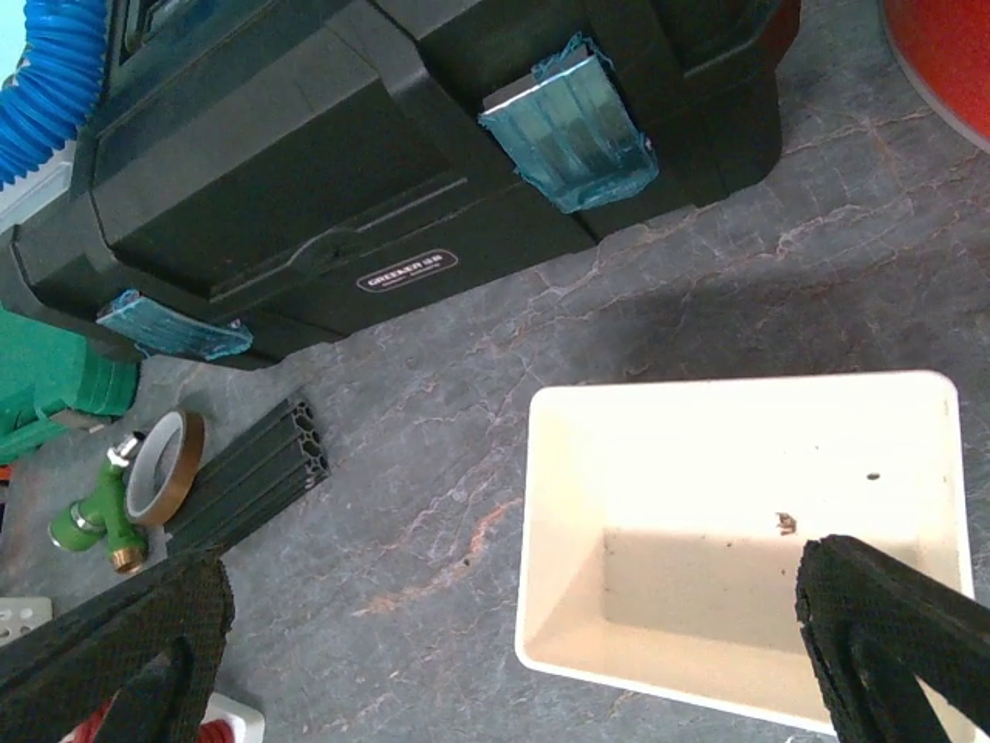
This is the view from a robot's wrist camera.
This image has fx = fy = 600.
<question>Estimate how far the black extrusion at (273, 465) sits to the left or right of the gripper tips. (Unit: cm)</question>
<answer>left 15.1 centimetres</answer>
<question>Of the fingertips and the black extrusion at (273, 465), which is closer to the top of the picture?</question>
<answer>the black extrusion at (273, 465)</answer>
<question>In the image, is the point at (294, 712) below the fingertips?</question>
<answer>yes</answer>
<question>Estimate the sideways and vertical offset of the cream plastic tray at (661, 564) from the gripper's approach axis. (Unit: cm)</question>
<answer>right 7.4 centimetres and down 13.0 centimetres</answer>
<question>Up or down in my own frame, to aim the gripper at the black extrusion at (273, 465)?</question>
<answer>down</answer>
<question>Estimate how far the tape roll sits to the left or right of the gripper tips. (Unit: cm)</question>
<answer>left 25.1 centimetres</answer>
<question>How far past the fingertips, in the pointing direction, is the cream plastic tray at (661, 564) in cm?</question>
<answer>13.4 centimetres</answer>
